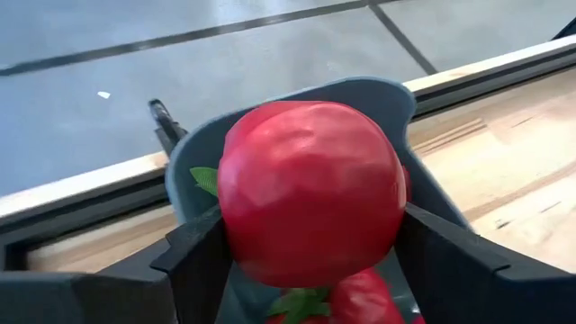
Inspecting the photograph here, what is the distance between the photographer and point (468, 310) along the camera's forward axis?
66mm

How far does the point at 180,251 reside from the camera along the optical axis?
0.07 meters

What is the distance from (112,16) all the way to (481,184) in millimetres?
1996

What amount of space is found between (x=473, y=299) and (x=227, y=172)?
0.07m

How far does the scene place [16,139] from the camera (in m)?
1.20

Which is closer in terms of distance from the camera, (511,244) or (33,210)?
(33,210)

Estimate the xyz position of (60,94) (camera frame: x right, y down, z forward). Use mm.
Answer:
(-1059, -321, 1333)

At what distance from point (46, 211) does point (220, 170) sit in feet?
0.55

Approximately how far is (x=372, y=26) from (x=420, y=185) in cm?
185.3

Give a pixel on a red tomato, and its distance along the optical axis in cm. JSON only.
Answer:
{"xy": [310, 191], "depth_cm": 7.8}

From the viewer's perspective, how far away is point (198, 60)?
1.50 m

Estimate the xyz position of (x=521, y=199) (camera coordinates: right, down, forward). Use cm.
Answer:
(18.8, 2.8, 23.4)

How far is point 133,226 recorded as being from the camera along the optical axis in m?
0.20

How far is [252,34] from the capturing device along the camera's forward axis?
5.371ft

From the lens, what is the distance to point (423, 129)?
261 millimetres

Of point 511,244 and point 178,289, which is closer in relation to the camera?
point 178,289

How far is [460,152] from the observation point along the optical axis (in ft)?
0.83

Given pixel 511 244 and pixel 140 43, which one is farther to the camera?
pixel 140 43
